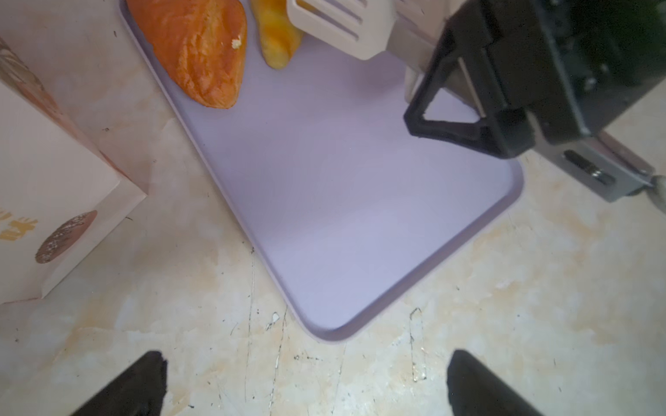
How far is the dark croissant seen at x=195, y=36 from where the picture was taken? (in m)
The dark croissant seen at x=195, y=36 sits 0.237 meters from the camera.

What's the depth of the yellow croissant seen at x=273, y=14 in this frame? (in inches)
The estimated depth of the yellow croissant seen at x=273, y=14 from the camera is 10.4 inches.

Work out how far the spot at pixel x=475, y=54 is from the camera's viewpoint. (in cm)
Relative to the camera, the spot at pixel x=475, y=54 sits at a depth of 13.2 centimeters.

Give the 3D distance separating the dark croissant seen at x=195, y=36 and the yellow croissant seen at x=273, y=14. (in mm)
The distance of the dark croissant seen at x=195, y=36 from the yellow croissant seen at x=273, y=14 is about 74 millimeters.

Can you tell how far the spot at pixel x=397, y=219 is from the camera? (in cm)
Seen from the camera, the spot at pixel x=397, y=219 lies at a depth of 28.6 centimeters.

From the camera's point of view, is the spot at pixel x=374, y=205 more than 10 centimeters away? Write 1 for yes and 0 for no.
1

